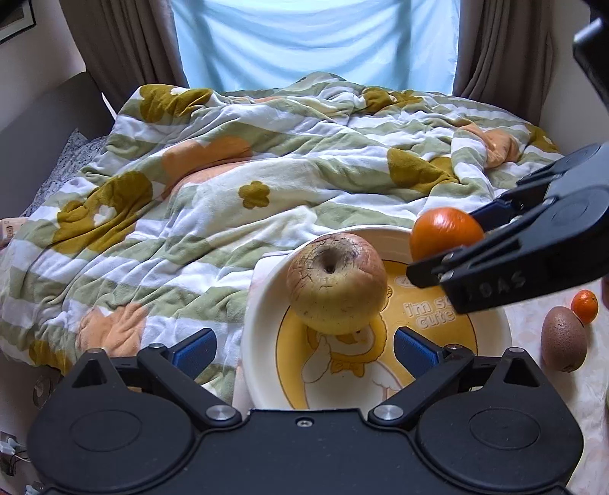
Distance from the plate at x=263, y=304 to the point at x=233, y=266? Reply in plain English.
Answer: roughly 318 mm
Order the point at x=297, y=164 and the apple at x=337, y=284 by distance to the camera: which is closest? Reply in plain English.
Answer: The apple at x=337, y=284 is closer.
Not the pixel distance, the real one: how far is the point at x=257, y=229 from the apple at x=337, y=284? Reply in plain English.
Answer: Just about 405 mm.
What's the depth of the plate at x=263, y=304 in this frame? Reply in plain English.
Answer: It's about 204 mm away.
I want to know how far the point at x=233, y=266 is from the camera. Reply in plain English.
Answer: The depth is 505 mm.
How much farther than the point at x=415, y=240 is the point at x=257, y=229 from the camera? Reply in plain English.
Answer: 373 mm.
